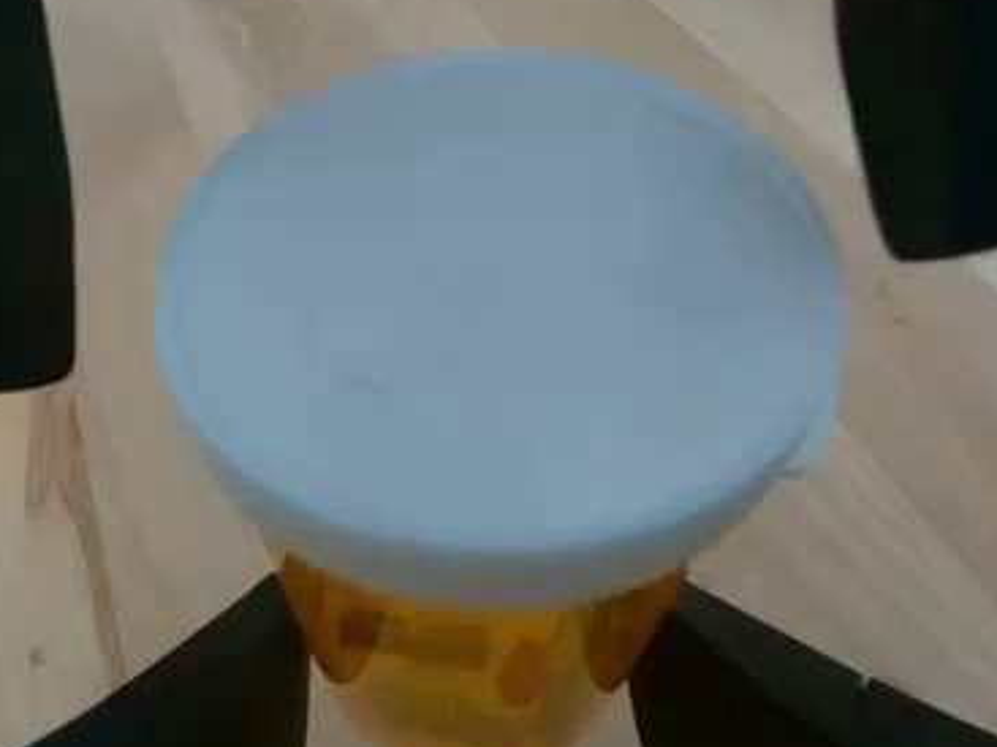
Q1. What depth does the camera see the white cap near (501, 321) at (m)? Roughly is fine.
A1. The white cap near (501, 321) is at a depth of 0.05 m.

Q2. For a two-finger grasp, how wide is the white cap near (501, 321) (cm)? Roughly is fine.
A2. To grasp the white cap near (501, 321), the gripper must open about 4 cm.

